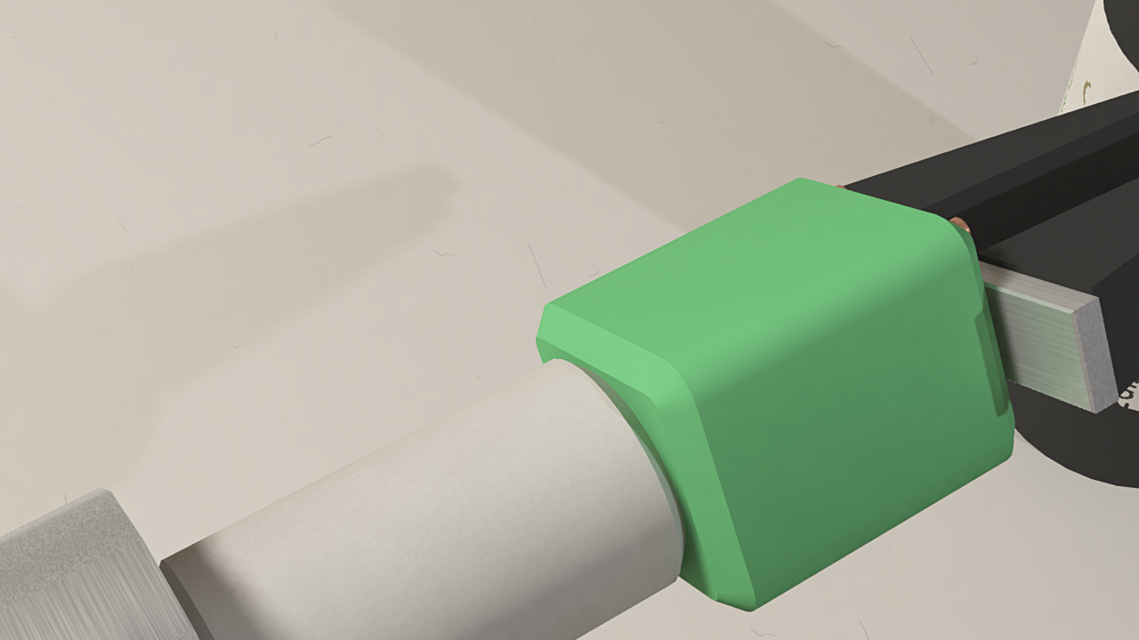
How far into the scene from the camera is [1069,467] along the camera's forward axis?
54.3cm

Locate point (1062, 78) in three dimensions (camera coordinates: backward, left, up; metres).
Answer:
(-0.642, -0.178, 0.087)

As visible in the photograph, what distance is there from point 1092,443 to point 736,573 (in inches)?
10.85

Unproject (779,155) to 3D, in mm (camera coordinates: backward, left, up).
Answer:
(-620, -73, 58)

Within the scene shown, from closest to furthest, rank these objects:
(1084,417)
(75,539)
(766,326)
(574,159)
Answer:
(75,539), (766,326), (1084,417), (574,159)

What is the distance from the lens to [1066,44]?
652 millimetres

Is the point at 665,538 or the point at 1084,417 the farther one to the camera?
the point at 1084,417

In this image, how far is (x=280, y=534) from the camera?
26.9 centimetres

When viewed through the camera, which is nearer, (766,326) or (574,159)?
(766,326)

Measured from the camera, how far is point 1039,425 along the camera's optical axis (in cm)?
54.0

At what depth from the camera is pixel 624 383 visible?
283mm

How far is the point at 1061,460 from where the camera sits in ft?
1.783

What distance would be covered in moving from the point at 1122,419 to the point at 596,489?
0.285m

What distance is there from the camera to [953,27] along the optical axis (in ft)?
2.156

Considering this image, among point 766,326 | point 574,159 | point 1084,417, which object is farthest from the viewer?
point 574,159

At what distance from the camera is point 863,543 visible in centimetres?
29.7

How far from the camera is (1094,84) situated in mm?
451

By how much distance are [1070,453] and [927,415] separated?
262 mm

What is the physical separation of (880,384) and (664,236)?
0.312 meters

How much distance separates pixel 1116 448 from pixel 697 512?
28.2cm

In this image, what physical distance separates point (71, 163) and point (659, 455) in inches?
15.34

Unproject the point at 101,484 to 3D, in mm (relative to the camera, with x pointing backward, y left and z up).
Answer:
(-540, 142, -50)
